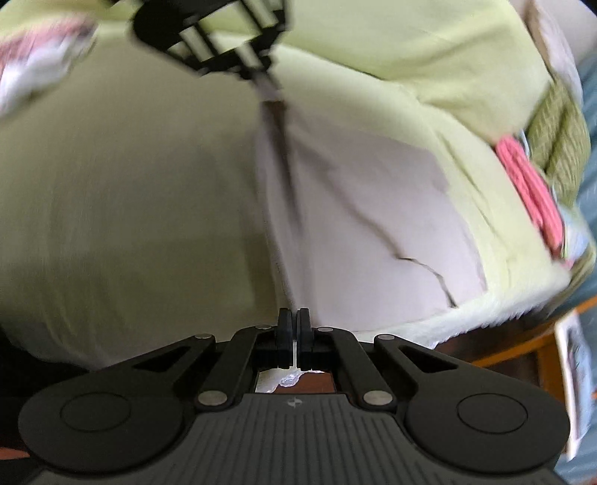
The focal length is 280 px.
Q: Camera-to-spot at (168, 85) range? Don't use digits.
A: Twenty-four centimetres
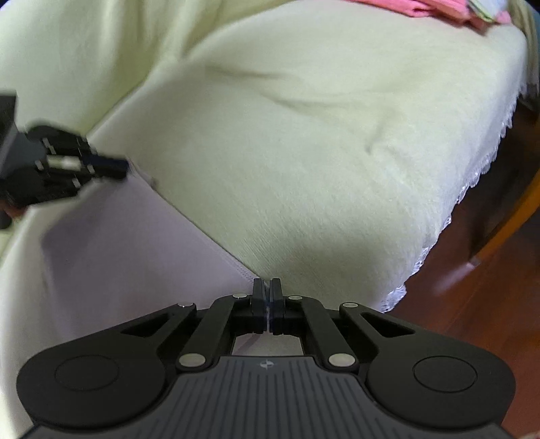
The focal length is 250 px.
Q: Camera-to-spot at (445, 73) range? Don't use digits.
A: Twenty centimetres
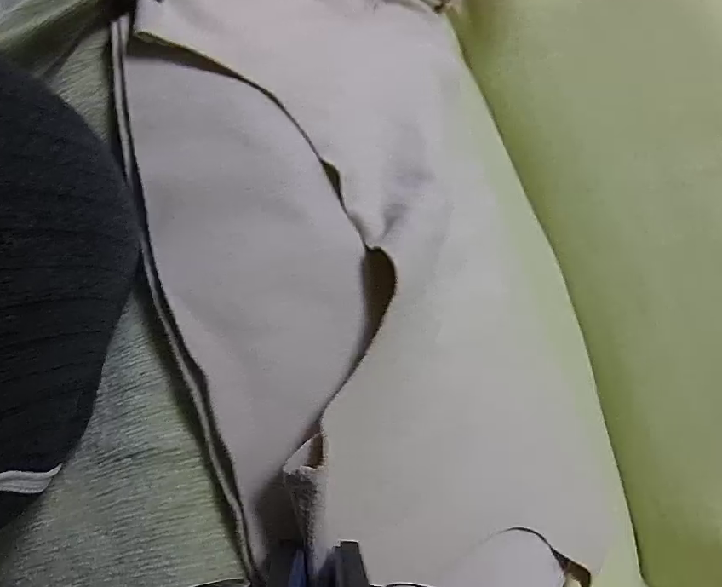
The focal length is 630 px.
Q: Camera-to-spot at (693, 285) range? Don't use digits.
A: Sixty-two centimetres
